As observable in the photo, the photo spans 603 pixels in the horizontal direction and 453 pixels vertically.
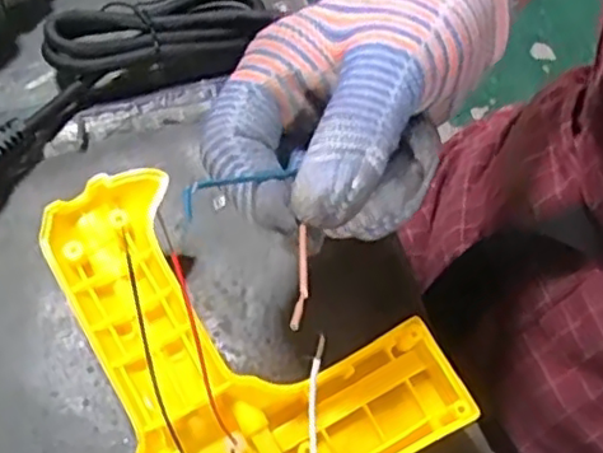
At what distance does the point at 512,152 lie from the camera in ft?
1.33

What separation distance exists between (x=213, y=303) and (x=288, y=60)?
0.360 feet

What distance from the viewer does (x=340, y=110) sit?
0.735 ft

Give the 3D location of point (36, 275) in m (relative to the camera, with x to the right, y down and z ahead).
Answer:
(-0.109, 0.020, 0.304)

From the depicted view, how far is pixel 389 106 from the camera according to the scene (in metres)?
0.22

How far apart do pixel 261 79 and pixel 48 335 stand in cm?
13.8

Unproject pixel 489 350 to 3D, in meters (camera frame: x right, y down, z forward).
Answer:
(0.101, 0.067, 0.393)

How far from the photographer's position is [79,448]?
0.27 m

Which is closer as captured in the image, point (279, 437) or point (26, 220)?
point (279, 437)

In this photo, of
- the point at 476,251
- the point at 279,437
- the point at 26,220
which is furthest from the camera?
the point at 476,251

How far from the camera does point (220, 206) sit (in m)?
0.33

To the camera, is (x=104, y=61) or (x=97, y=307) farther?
(x=104, y=61)

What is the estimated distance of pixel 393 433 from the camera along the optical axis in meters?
0.27

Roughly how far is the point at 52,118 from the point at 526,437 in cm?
28.0

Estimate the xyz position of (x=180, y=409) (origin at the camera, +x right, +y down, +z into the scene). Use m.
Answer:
(-0.044, 0.066, 0.263)

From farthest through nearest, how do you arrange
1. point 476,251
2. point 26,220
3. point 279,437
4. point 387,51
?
point 476,251 > point 26,220 > point 279,437 > point 387,51

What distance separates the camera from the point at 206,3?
14.08 inches

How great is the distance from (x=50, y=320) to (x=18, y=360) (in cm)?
2.0

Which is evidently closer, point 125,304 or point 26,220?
point 125,304

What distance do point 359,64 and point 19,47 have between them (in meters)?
0.20

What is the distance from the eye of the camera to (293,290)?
30.7cm

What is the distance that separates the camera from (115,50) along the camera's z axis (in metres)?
0.34

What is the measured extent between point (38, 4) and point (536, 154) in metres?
0.26
